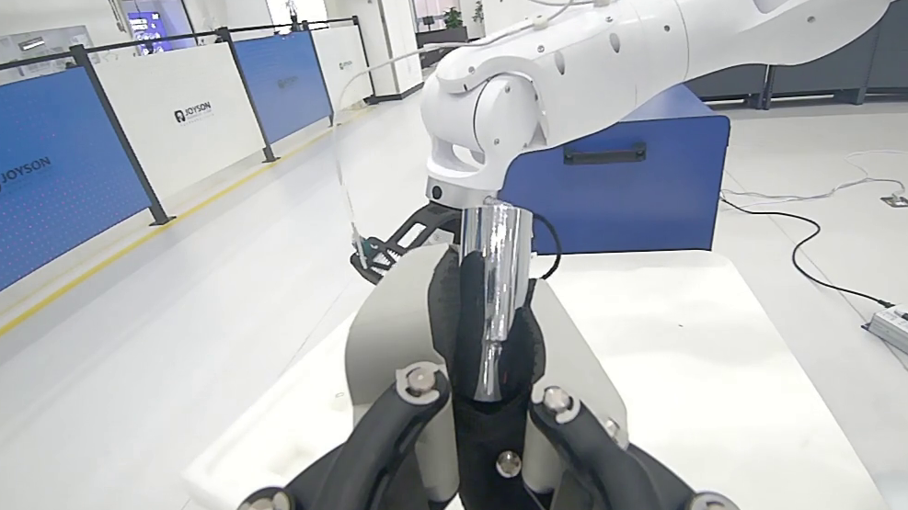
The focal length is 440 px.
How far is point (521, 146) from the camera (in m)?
0.421
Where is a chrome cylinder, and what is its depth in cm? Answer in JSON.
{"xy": [498, 229], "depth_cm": 11.3}
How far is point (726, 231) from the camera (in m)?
2.112
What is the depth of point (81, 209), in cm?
259.8
